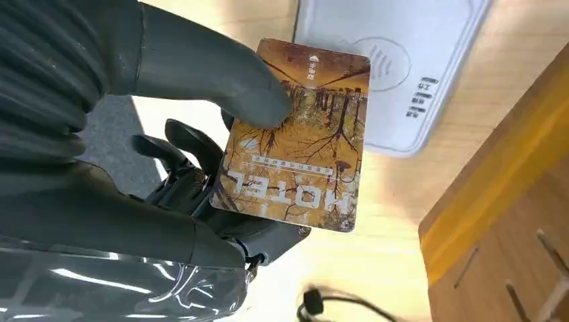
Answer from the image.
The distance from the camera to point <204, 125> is 23 cm.
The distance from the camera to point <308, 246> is 28 cm.
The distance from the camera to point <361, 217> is 24 cm.
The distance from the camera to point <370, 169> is 21 cm.
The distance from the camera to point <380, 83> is 17 cm.
